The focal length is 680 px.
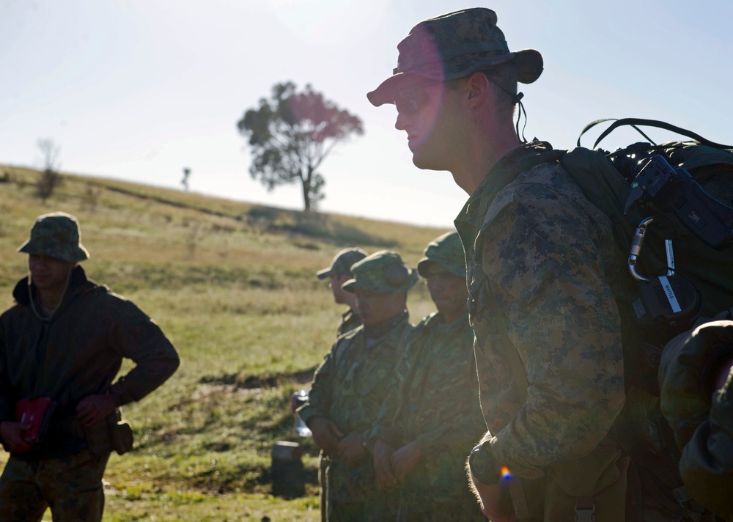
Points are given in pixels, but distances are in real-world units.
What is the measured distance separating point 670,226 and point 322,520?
3.79 metres

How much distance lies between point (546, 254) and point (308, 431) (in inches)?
138

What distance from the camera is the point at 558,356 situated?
1799 millimetres

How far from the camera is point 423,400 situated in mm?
4066

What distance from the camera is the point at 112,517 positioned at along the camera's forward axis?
6227mm

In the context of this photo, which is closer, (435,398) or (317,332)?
(435,398)

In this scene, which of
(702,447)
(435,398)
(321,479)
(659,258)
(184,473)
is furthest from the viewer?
(184,473)

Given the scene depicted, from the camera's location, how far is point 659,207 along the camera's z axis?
188cm

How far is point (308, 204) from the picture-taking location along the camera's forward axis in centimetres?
5925

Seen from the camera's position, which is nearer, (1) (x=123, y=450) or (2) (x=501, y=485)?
(2) (x=501, y=485)

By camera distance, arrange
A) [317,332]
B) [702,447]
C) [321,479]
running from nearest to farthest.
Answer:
[702,447] < [321,479] < [317,332]

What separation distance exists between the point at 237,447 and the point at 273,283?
14.9 meters

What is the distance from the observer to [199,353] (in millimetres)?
13602

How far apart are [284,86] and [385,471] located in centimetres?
5776

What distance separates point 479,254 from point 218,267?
23.4 meters

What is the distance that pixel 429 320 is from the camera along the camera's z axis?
4.35 meters

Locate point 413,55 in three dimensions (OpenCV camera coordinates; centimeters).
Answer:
(16, -70, 231)

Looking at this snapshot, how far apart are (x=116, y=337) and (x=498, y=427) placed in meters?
3.37

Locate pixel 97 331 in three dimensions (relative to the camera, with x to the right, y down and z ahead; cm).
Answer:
(-184, 48, 464)

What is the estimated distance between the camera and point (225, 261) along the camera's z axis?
26.5 m

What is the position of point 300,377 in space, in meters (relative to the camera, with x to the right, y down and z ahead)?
(-1.11, 1.94, 11.34)

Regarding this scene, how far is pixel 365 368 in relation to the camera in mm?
4762

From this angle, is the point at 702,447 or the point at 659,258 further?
the point at 659,258
